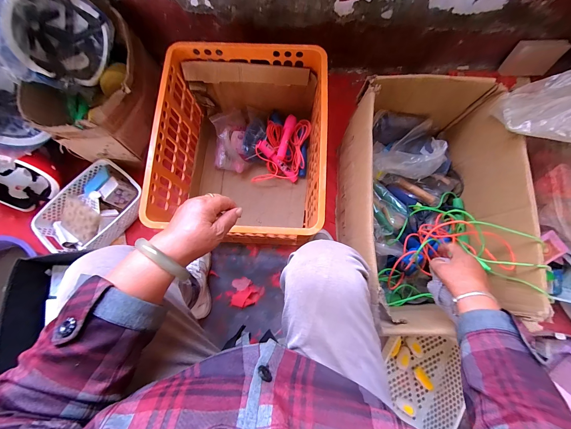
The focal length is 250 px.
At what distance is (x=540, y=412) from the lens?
0.259m

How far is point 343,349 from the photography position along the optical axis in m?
0.310

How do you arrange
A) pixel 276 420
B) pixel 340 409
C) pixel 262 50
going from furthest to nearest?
pixel 262 50 > pixel 340 409 > pixel 276 420

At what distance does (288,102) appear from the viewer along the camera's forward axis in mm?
808

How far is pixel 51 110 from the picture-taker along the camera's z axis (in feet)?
2.177

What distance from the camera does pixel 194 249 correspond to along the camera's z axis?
29.7 centimetres

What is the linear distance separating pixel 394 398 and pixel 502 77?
1120 mm

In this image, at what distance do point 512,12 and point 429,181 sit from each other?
58.8 cm

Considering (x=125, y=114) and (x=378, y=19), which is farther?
(x=378, y=19)

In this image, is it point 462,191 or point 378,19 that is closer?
point 462,191

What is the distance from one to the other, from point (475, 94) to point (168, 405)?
811 mm

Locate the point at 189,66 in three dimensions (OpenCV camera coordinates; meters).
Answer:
(-0.252, -0.389, 0.653)

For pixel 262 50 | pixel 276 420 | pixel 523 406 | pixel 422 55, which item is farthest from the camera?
pixel 422 55

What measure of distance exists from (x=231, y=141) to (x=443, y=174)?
62.0cm

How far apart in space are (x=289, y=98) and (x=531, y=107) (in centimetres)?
59.5

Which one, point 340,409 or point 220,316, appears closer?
point 340,409

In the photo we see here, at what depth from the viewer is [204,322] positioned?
74.8cm

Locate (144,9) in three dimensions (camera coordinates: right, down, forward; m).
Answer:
(-0.400, -0.583, 0.707)

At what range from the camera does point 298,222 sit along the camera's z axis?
0.788 meters

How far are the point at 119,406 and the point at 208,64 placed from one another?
2.337 ft

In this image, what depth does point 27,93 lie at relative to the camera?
1.964 ft

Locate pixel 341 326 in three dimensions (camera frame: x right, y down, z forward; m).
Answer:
(0.071, 0.141, 0.312)

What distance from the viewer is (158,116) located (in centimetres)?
57.9
